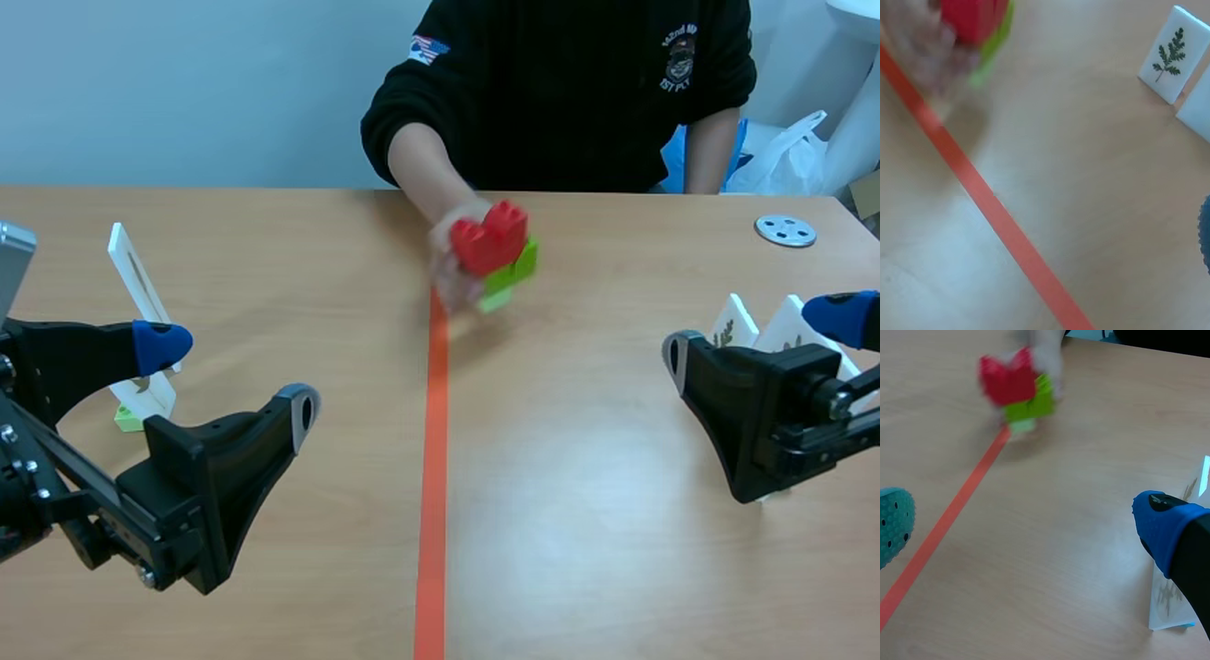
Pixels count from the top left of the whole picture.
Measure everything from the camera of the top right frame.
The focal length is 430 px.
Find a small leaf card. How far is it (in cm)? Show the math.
Pixel: (1176, 55)
Endpoints: (1154, 90), (1195, 17)
Size in pixels = √((1195 − 1154)² + (90 − 17)²) = 84 px
True size ≈ 9.0 cm
Distance from the camera = focal length × true size ÷ size in pixels = 430 × 9.0 ÷ 84 = 46.1 cm
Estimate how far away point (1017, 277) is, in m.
0.318
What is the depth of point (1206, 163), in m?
0.429
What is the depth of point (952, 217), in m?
0.341
